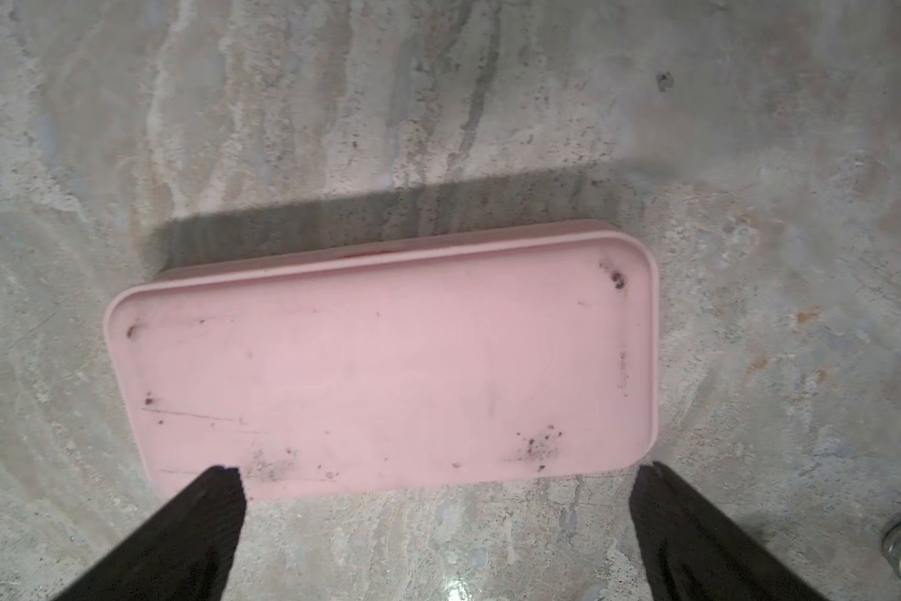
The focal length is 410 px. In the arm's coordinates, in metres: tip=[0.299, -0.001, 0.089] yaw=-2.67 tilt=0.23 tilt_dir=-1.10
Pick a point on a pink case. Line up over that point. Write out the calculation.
Pink case: at (384, 361)
Spot straight below the gripper: (425, 370)
Offset right in the image ~ -0.015 m
Offset up in the image ~ 0.003 m
Image right, in the arm's axes = (cos(yaw), sin(yaw)) = (cos(-2.67), sin(-2.67)) = (-0.891, -0.454)
Image up, in the arm's axes = (-sin(yaw), cos(yaw)) = (0.454, -0.891)
Move = offset right * image right + offset up * image up = -0.015 * (-0.891, -0.454) + 0.003 * (0.454, -0.891) = (0.015, 0.004) m
New position = tip + move = (0.299, -0.001) + (0.015, 0.004) = (0.314, 0.003) m
Distance to move = sqrt(0.015**2 + 0.004**2) = 0.016 m
Lined up already (within 0.02 m)? 0.016 < 0.02, so yes
